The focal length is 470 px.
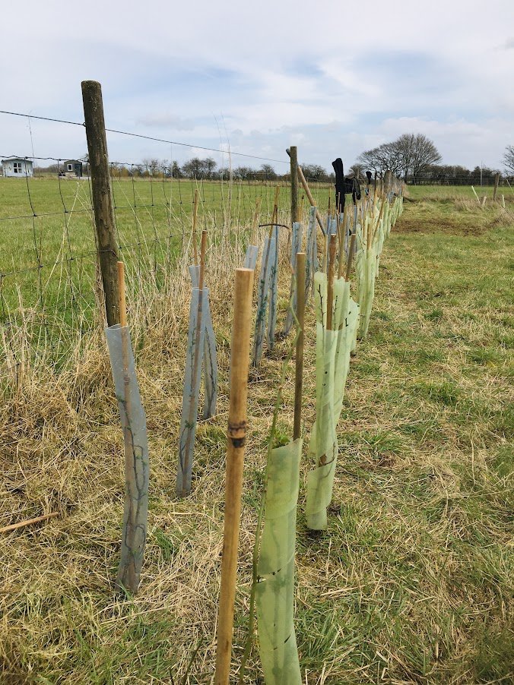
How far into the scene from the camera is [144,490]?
1.61 meters

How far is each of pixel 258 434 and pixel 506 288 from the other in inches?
192

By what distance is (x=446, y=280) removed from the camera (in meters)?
6.59

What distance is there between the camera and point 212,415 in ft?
9.62

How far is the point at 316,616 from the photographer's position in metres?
1.59

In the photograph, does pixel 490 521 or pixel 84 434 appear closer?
pixel 490 521

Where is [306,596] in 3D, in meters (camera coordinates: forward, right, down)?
(1.67, 0.17, 0.91)

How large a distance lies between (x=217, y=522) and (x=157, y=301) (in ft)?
6.71

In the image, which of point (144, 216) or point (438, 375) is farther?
point (144, 216)

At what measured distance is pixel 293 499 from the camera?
1.10 m

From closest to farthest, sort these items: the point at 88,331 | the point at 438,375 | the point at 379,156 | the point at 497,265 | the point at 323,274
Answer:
the point at 323,274 < the point at 88,331 < the point at 438,375 < the point at 497,265 < the point at 379,156

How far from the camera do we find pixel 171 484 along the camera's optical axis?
7.60 ft

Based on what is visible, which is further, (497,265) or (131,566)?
(497,265)

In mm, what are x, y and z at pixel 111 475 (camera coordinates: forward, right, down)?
(2283, -710, 647)

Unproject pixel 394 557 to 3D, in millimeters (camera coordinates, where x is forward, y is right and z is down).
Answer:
(1860, 546, 857)

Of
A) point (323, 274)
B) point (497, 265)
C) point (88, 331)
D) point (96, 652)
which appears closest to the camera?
point (96, 652)

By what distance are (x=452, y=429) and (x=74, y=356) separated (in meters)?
2.31

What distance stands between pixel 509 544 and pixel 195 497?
136 cm

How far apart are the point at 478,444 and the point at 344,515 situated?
3.49 ft

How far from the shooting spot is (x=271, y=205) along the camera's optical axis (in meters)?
11.0

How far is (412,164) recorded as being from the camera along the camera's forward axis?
4159 cm

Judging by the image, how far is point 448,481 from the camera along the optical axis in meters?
2.35

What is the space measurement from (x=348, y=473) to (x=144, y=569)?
1.14 metres
